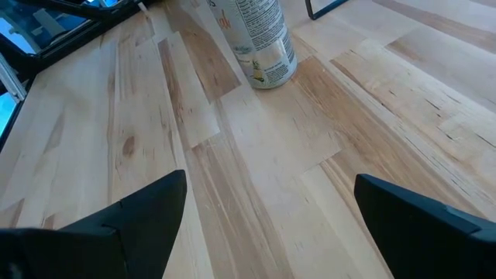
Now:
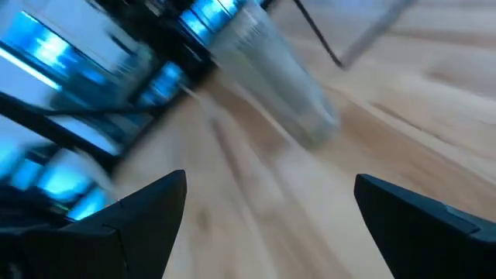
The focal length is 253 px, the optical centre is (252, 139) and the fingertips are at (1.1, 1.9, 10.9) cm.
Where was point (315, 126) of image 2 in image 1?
[271, 67]
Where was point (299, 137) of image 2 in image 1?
[252, 77]
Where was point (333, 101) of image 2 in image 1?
[295, 49]
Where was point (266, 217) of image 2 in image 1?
[198, 150]
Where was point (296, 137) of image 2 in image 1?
[249, 77]
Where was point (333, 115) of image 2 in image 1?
[292, 62]
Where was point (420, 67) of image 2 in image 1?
[385, 35]
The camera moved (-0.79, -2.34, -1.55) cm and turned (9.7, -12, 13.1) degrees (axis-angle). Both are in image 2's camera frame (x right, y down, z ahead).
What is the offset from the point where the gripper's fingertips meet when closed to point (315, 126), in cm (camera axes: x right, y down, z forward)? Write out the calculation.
Match in image 1: (271, 67)
Lens distortion: small
With the camera's turn undone = (271, 67) rotated by (-9.7, 12, -13.1) degrees = (312, 101)
Parallax in y = 101 - 126 = -25 px
Pixels from centre = 101 - 139 = -38 px
Depth = (focal length * move down - pixels from centre * move ahead) / parallax = (253 * (-2.34) - (-38) * (-1.55)) / (-25) = (-592.02 - 58.9) / (-25) = -650.92 / (-25) = 26.0 cm
Right of the camera = (x - centre x) * depth / focal length = (315 - 252) * 26.0 / 253 = 6.5 cm
Down from the camera = (y - centre y) * depth / focal length = (126 - 139) * 26.0 / 253 = -1.3 cm
From the fingertips = (right, down, depth) - fingertips = (6.5, -1.3, 26.0) - (1.1, 1.9, 10.9) = (5.4, -3.2, 15.1) cm
Between the fingers? no
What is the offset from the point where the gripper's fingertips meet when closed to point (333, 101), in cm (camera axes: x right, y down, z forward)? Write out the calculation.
Match in image 1: (295, 49)
Lens distortion: small
With the camera's turn undone = (295, 49) rotated by (-9.7, 12, -13.1) degrees = (331, 78)
Parallax in y = 78 - 101 = -23 px
Pixels from centre = 78 - 139 = -61 px
Depth = (focal length * move down - pixels from centre * move ahead) / parallax = (253 * (-2.34) - (-61) * (-1.55)) / (-23) = (-592.02 - 94.55) / (-23) = -686.57 / (-23) = 29.9 cm
Right of the camera: about 9.7 cm
Down from the camera: about -4.5 cm
From the fingertips = (right, down, depth) - fingertips = (9.7, -4.5, 29.9) - (1.1, 1.9, 10.9) = (8.6, -6.4, 19.0) cm
Between the fingers? no
